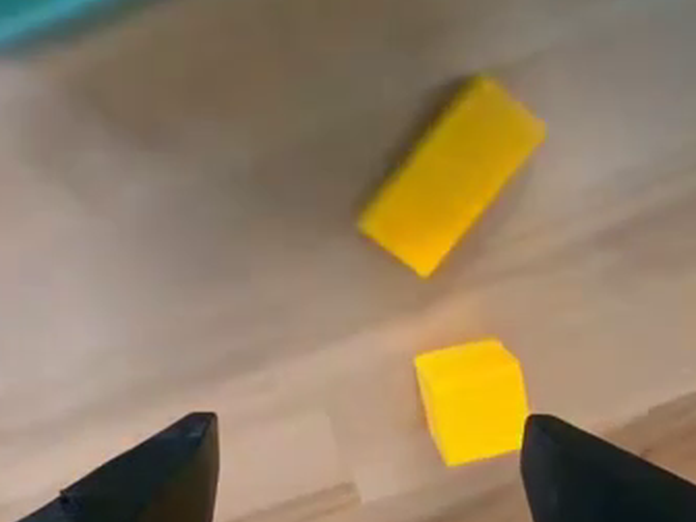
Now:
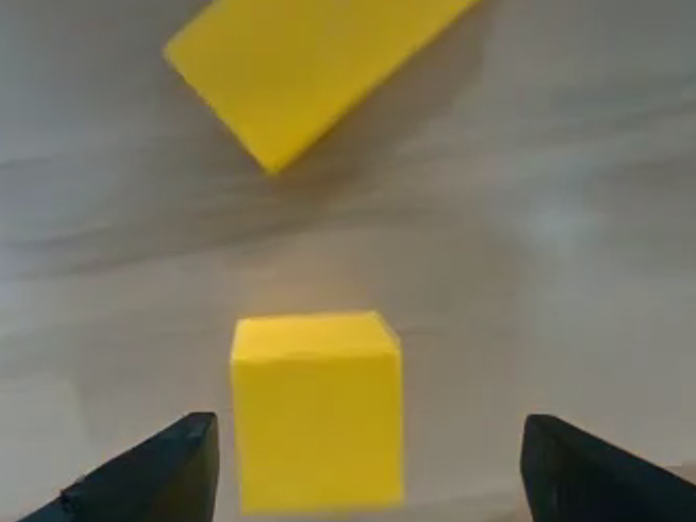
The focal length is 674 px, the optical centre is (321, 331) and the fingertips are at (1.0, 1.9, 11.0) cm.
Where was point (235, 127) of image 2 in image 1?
[402, 256]
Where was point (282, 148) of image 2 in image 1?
[429, 263]
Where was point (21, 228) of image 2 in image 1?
[284, 331]
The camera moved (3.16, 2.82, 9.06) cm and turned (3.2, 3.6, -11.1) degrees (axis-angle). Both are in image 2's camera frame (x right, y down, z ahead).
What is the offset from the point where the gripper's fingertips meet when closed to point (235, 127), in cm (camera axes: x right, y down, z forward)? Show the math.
Same point in image 1: (402, 256)
Lens distortion: small
Corrected for the turn = (402, 256) rotated by (-3.2, -3.6, 11.1) degrees = (368, 307)
Disparity in y = 307 - 127 = 180 px
Pixels from centre = 307 - 331 = -24 px
Depth = (focal length · move down - pixels from centre · move ahead) / disparity = (674 · 2.82 - (-24) · 9.06) / 180 = (1900.68 - (-217.44)) / 180 = 2118.12 / 180 = 11.8 cm
Right of the camera = (x - centre x) · depth / focal length = (235 - 321) · 11.8 / 674 = -1.5 cm
Down from the camera = (y - centre y) · depth / focal length = (127 - 331) · 11.8 / 674 = -3.6 cm
From the fingertips = (right, down, depth) - fingertips = (-1.5, -3.6, 11.8) - (1.0, 1.9, 11.0) = (-2.5, -5.5, 0.8) cm
If I closed now, would that point be between the fingertips? no
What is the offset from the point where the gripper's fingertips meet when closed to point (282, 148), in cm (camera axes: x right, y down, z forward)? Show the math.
Same point in image 1: (429, 263)
Lens distortion: small
Corrected for the turn = (429, 263) rotated by (-3.2, -3.6, 11.1) degrees = (393, 319)
Disparity in y = 319 - 148 = 171 px
Pixels from centre = 319 - 331 = -12 px
Depth = (focal length · move down - pixels from centre · move ahead) / disparity = (674 · 2.82 - (-12) · 9.06) / 171 = (1900.68 - (-108.72)) / 171 = 2009.4 / 171 = 11.8 cm
Right of the camera = (x - centre x) · depth / focal length = (282 - 321) · 11.8 / 674 = -0.7 cm
Down from the camera = (y - centre y) · depth / focal length = (148 - 331) · 11.8 / 674 = -3.2 cm
From the fingertips = (right, down, depth) - fingertips = (-0.7, -3.2, 11.8) - (1.0, 1.9, 11.0) = (-1.7, -5.1, 0.8) cm
If I closed now, would that point be between the fingertips? no
